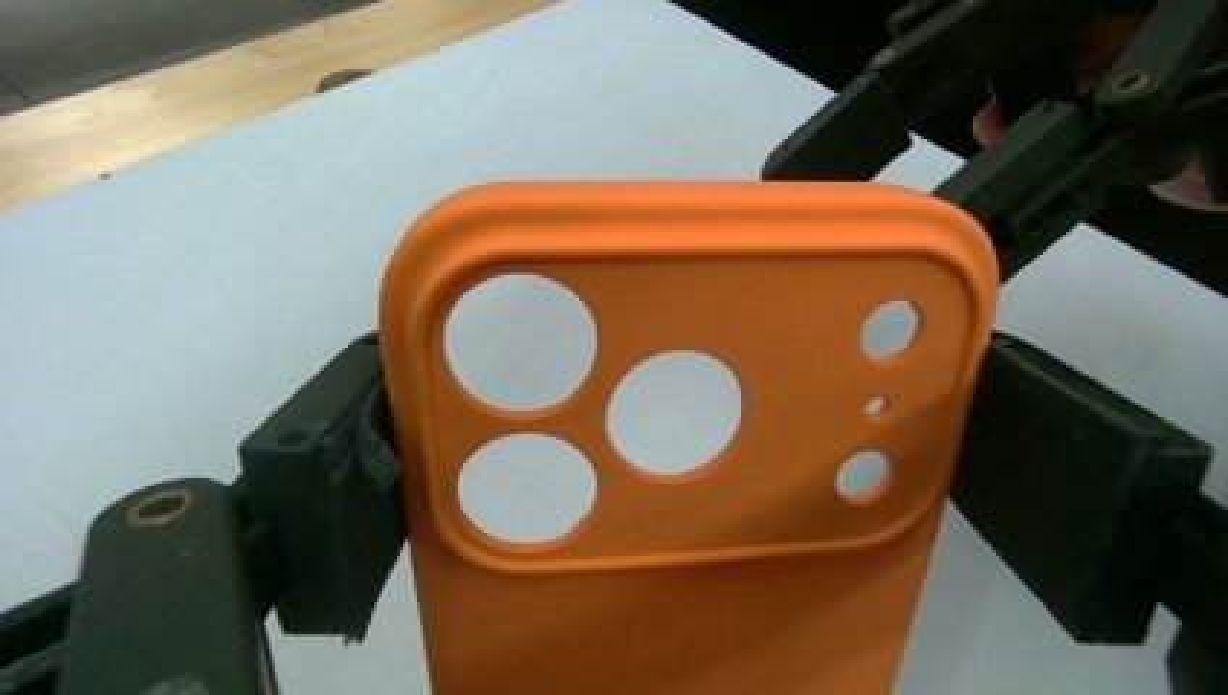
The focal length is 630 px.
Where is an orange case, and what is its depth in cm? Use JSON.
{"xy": [731, 580], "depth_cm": 8.6}
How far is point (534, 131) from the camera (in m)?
0.369
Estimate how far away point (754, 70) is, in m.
0.455
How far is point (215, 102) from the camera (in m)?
0.371
